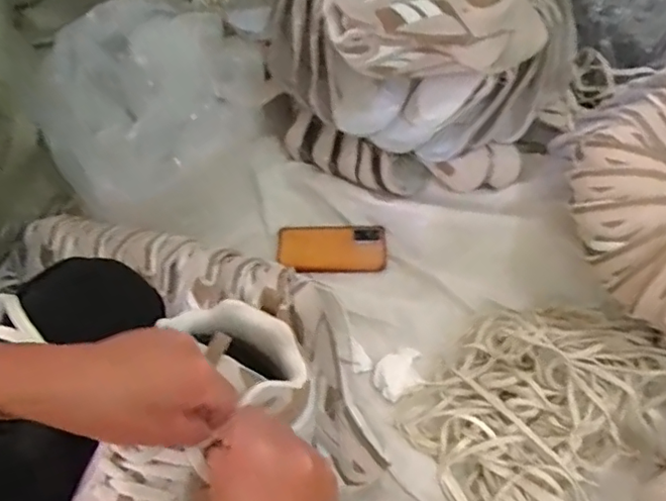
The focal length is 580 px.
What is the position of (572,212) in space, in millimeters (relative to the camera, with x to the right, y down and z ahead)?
(300, -47, 730)

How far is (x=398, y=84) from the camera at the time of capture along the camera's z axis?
0.886 m

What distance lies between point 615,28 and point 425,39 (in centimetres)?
47.1

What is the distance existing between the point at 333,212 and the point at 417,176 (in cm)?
16.5

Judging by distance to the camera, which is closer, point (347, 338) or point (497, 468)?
point (497, 468)

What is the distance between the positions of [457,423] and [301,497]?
0.453m

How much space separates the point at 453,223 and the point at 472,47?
0.249 metres

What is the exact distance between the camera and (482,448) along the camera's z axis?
68.8cm

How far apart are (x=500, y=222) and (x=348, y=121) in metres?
0.270

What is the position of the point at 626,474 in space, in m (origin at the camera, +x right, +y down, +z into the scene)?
(0.355, 0.271, 0.706)

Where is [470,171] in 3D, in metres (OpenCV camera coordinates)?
(0.211, -0.121, 0.894)

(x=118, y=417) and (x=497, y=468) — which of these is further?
(x=497, y=468)

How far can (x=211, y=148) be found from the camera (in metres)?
0.844

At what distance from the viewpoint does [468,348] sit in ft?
2.546

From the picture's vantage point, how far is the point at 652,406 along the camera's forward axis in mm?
691

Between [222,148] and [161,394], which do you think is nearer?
[161,394]

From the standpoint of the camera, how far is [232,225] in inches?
38.34

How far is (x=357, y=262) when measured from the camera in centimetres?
89.9

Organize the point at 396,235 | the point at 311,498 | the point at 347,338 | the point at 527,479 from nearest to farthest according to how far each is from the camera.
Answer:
the point at 311,498, the point at 527,479, the point at 347,338, the point at 396,235

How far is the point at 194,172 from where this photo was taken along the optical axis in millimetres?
871

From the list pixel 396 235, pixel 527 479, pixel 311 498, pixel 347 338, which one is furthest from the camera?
pixel 396 235

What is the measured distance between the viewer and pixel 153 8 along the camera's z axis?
36.18 inches

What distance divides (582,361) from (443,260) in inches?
9.36
